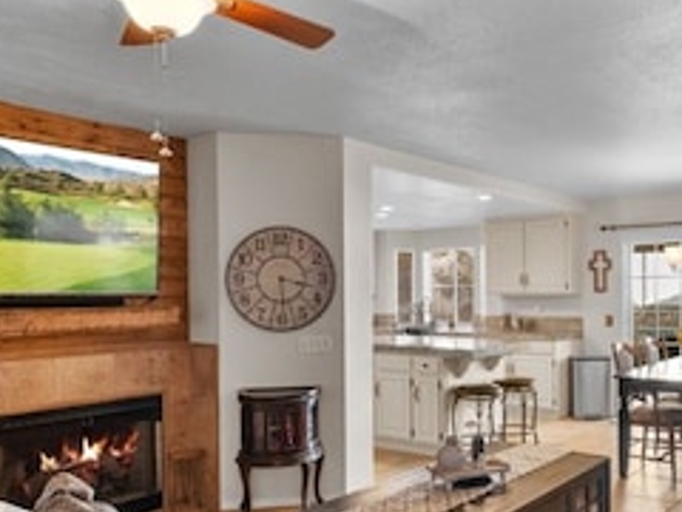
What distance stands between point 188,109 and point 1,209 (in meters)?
1.08

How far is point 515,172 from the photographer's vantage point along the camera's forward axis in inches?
212

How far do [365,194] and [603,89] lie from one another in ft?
6.19

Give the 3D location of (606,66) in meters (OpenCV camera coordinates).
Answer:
(1.15, -0.81, 2.83)

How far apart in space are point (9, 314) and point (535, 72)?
2992 millimetres

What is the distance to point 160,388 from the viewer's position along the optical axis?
466 centimetres

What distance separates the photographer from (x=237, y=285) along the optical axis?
15.1ft

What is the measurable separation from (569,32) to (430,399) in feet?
12.7

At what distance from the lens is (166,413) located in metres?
4.67

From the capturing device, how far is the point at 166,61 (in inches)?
128

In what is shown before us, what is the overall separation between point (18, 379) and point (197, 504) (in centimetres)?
128

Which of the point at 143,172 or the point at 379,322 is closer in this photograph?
the point at 143,172

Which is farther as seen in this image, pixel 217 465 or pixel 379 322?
pixel 379 322

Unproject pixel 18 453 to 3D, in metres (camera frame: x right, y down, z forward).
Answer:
(-1.64, 1.07, 4.22)

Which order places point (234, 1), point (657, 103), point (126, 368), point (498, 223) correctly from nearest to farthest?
point (234, 1) < point (657, 103) < point (126, 368) < point (498, 223)

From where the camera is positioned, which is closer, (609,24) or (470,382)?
(609,24)

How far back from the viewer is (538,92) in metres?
3.26

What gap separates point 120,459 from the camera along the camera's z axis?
452 centimetres

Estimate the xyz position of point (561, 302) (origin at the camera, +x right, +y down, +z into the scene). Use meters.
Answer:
(2.43, 0.51, 7.22)

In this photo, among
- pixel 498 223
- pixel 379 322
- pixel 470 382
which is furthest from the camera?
pixel 379 322

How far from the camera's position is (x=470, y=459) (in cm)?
308

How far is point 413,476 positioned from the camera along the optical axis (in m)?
3.13

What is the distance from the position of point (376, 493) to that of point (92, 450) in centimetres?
218
